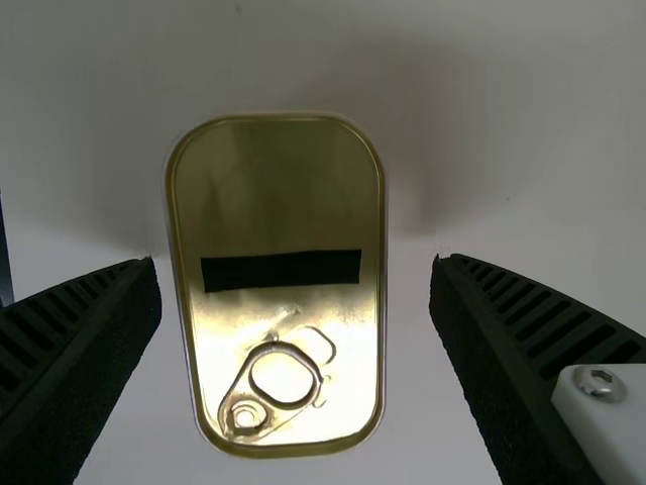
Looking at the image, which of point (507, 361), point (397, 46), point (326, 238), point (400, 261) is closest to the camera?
point (507, 361)

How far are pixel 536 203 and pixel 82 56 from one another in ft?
0.569

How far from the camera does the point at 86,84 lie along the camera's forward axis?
13.2 cm

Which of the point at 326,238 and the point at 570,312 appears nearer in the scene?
the point at 570,312

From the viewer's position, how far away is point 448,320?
0.338ft

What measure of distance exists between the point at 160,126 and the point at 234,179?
0.056m

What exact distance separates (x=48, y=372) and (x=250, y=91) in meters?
0.104

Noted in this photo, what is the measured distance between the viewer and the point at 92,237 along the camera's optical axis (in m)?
0.146

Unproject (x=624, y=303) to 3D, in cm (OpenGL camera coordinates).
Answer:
(13.3, -2.7, -17.4)

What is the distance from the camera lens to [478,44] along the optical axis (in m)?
0.140

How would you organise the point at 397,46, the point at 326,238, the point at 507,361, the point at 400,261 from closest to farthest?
1. the point at 507,361
2. the point at 326,238
3. the point at 397,46
4. the point at 400,261

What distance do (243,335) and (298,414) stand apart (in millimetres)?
30

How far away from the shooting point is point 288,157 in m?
0.100

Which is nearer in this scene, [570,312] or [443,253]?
[570,312]

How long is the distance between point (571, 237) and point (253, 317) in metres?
0.135

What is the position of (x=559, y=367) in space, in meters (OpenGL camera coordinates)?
(0.043, -0.023, -0.071)

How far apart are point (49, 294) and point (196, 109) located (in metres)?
0.077

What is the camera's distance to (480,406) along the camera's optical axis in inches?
3.27

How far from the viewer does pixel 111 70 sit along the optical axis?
0.131 m

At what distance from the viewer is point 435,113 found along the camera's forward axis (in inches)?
5.69

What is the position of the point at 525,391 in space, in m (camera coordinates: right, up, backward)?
(0.034, -0.025, -0.065)

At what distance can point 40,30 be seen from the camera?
0.127 metres

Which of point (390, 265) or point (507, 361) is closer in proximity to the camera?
point (507, 361)
